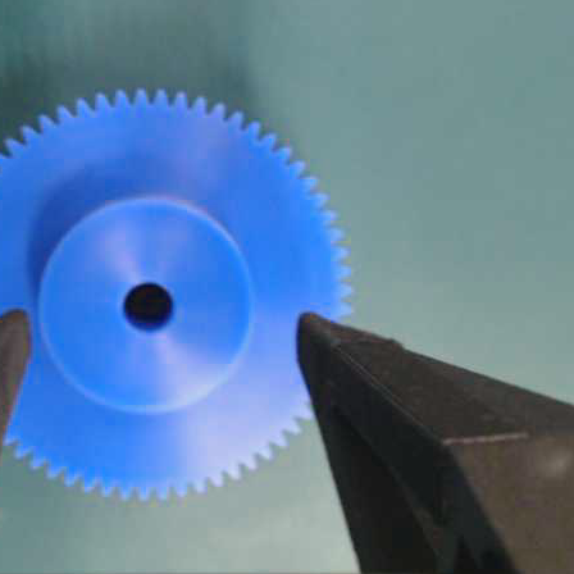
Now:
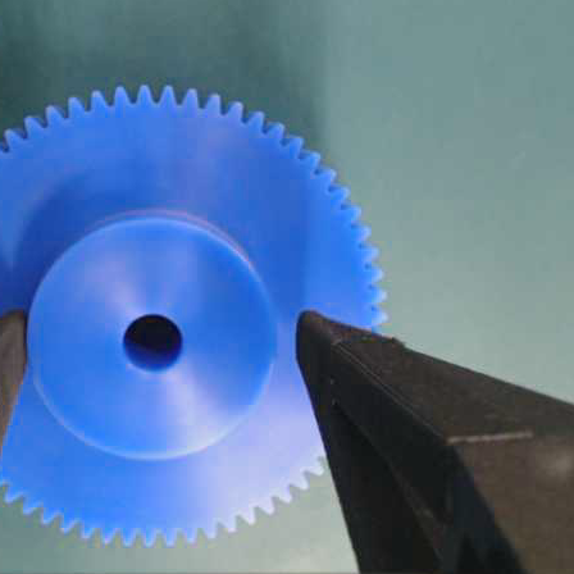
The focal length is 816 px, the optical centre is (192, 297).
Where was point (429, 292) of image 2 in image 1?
[389, 271]
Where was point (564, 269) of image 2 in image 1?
[506, 251]
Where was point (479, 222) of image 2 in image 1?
[431, 209]
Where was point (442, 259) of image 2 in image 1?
[400, 242]
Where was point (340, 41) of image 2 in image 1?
[306, 55]
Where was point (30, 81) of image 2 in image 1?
[42, 89]
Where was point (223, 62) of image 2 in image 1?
[207, 72]
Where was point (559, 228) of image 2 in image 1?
[500, 215]
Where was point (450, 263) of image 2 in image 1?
[406, 245]
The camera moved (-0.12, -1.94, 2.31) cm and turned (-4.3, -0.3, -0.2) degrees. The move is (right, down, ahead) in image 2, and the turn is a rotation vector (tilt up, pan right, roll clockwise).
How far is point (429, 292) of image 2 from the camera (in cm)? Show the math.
Same point in image 1: (389, 271)
Lens distortion: small
With the camera's turn undone = (389, 271) rotated by (4.3, 0.3, 0.2) degrees = (395, 210)
Disparity in y = 210 − 292 = -82 px
Pixels from centre = 210 − 297 = -87 px
Depth = (focal length × move down − pixels from centre × move ahead) ÷ disparity = (816 × (-1.94) − (-87) × 2.31) ÷ (-82) = (-1583.04 − (-200.97)) ÷ (-82) = -1382.07 ÷ (-82) = 16.9 cm
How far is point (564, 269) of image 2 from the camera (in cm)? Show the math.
Same point in image 1: (506, 251)
Lens distortion: small
With the camera's turn undone = (506, 251) rotated by (4.3, 0.3, 0.2) degrees = (513, 190)
Disparity in y = 190 − 269 = -79 px
Pixels from centre = 190 − 297 = -107 px
Depth = (focal length × move down − pixels from centre × move ahead) ÷ disparity = (816 × (-1.94) − (-107) × 2.31) ÷ (-79) = (-1583.04 − (-247.17)) ÷ (-79) = -1335.87 ÷ (-79) = 16.9 cm
